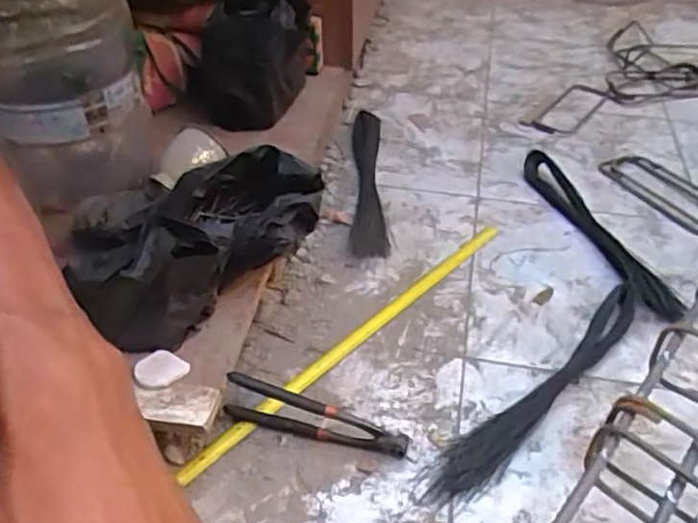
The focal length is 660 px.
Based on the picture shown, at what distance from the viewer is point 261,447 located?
79.9 cm

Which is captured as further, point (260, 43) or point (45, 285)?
point (260, 43)

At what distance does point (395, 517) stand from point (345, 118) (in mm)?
936

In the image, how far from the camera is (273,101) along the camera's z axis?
1151 millimetres

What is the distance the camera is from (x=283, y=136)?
1.257m

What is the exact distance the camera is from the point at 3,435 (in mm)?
241

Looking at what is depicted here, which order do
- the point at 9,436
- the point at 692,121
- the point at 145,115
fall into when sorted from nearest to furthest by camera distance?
1. the point at 9,436
2. the point at 145,115
3. the point at 692,121

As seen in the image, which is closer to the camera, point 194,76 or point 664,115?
point 194,76

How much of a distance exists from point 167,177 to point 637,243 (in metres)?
0.790

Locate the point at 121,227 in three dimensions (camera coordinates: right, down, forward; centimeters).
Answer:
(-31.4, -4.7, 91.5)

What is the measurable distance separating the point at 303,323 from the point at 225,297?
0.137 m

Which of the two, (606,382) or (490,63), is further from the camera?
(490,63)

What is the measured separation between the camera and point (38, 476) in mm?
235

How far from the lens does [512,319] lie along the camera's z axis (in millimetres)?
983

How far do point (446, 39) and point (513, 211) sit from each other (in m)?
0.808

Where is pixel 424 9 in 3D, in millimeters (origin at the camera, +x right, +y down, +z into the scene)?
(233, -773, 2032)

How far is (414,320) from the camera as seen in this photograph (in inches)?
38.31

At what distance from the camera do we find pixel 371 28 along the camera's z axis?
1858 mm

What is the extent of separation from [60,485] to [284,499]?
21.80 inches

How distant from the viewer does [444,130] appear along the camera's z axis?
4.682 ft

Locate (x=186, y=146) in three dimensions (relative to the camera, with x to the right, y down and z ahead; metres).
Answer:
(-0.248, -0.175, 1.011)

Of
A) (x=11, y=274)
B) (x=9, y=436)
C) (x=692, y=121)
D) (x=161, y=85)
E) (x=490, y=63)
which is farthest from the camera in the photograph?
(x=490, y=63)

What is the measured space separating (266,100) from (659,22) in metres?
1.390
